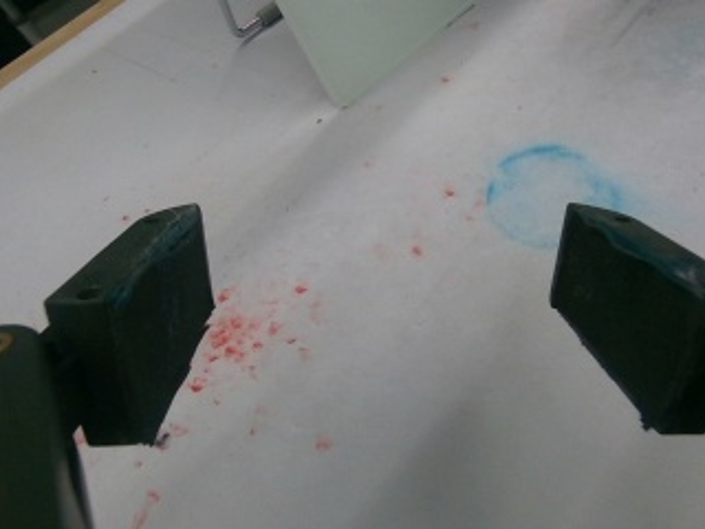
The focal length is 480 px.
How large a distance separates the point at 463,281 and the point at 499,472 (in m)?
0.06

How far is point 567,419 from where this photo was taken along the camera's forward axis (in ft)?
0.43

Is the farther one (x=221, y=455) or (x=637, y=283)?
(x=221, y=455)

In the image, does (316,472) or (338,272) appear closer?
(316,472)

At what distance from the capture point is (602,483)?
120 millimetres

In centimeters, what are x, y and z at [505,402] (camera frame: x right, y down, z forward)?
(4.4, 4.0, 13.8)

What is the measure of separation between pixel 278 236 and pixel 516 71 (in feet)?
0.43

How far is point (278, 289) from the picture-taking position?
0.598ft

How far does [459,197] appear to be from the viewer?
0.18 m

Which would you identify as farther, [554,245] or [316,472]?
[554,245]

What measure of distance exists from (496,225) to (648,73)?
0.10m

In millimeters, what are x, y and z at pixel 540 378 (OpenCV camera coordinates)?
(55, 33, 139)

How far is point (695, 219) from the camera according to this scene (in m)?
0.15

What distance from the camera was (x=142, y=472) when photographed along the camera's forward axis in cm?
15.5

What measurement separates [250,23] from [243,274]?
185 millimetres

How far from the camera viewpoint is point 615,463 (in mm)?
122

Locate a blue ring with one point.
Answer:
[545,192]

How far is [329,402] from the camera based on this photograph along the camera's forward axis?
0.499 feet
